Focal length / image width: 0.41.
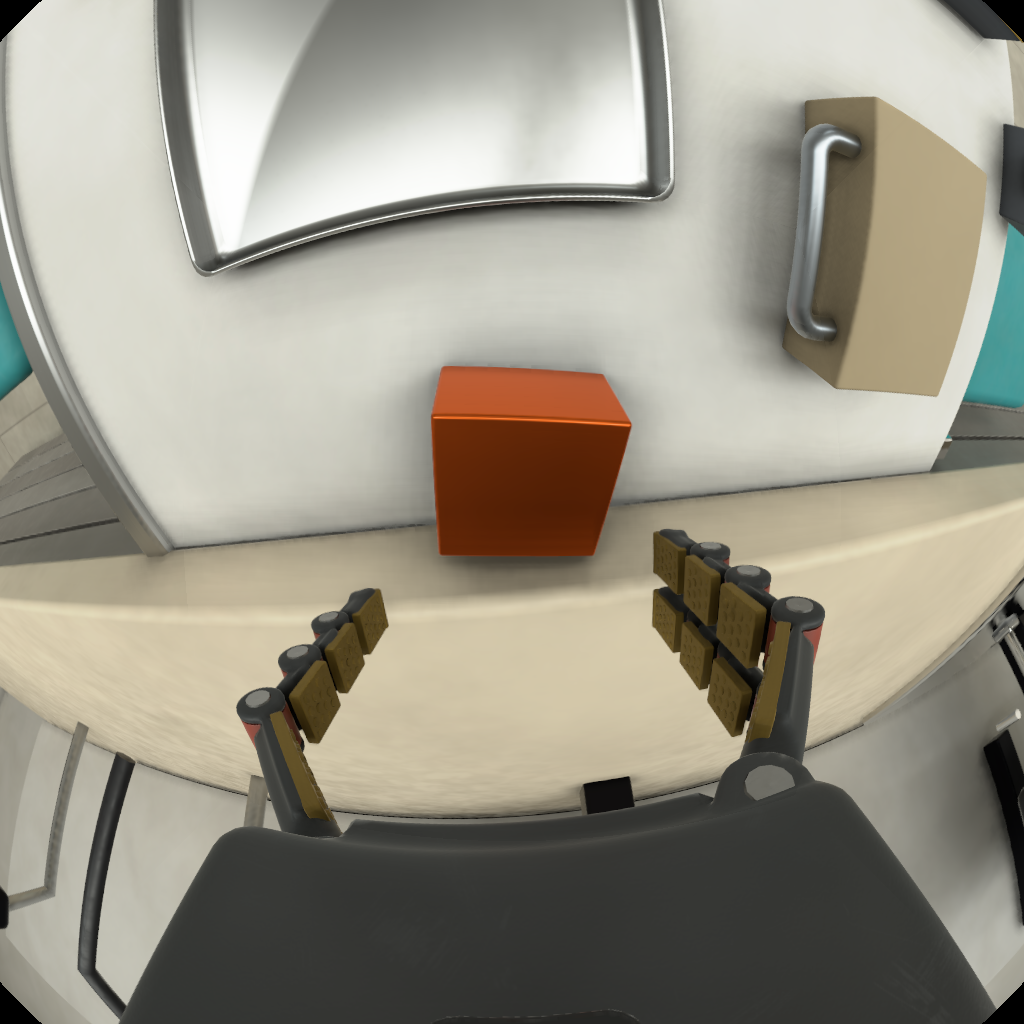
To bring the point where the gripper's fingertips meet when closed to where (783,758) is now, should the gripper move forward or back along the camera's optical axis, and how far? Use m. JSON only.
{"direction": "back", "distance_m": 0.120}

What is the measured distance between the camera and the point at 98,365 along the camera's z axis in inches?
6.07

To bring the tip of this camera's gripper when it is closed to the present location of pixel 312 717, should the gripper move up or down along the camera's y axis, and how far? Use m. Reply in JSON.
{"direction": "down", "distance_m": 0.021}

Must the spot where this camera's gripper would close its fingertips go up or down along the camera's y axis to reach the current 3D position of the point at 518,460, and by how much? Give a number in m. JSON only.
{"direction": "up", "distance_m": 0.058}

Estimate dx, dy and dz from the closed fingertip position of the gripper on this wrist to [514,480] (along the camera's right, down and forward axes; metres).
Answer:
(-0.002, -0.050, 0.011)

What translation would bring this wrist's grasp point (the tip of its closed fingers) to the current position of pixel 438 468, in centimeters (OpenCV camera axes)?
(-3.3, -5.5, 0.5)

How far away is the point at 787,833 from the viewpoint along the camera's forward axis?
0.031 meters

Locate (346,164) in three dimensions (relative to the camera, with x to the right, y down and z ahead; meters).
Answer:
(-0.067, -0.140, 0.118)

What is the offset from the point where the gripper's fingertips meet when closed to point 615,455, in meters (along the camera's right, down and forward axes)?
(0.040, -0.060, 0.005)

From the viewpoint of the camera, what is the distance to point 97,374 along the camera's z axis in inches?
6.20

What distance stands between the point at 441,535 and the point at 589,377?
10.3 cm

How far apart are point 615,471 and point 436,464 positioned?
7.6 centimetres

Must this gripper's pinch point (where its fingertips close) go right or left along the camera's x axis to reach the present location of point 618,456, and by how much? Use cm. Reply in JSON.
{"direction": "right", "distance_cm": 4.2}

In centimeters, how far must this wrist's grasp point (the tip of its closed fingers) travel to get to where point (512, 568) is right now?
5.7

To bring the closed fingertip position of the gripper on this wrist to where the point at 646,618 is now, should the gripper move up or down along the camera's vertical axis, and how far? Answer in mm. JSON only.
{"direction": "down", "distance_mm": 23}

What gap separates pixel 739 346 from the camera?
0.186 m

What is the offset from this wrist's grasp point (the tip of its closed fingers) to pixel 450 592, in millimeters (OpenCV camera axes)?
(-35, 5, 48)

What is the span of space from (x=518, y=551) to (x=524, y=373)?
86 mm

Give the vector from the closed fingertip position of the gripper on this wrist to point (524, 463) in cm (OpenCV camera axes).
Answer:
(0.2, -5.7, 0.6)

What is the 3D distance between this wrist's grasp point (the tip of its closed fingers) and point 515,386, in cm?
9.2
